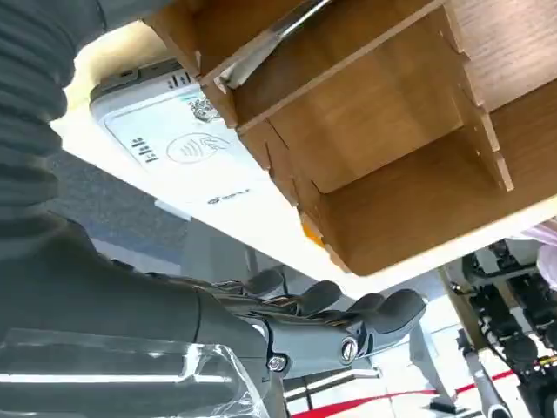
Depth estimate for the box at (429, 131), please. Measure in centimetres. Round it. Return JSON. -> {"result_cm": 23}
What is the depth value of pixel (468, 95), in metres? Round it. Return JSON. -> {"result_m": 0.17}
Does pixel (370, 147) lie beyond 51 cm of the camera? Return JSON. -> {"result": false}
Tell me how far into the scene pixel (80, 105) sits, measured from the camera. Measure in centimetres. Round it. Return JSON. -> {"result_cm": 25}
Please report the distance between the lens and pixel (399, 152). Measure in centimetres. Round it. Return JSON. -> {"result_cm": 24}
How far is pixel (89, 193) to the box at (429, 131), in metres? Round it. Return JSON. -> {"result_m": 1.42}
